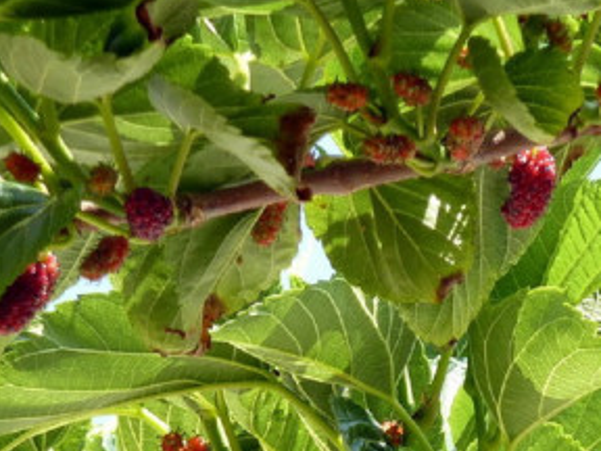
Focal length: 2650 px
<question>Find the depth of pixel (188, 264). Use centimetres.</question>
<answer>approximately 74.7 cm</answer>
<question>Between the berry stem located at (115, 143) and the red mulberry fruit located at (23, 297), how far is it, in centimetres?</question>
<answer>approximately 4.9 cm</answer>
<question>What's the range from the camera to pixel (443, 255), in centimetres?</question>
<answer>approximately 80.8 cm</answer>
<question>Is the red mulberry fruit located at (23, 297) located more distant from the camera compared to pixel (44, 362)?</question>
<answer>no</answer>
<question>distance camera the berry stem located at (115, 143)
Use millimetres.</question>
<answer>approximately 711 mm</answer>
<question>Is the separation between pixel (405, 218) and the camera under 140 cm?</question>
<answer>yes</answer>
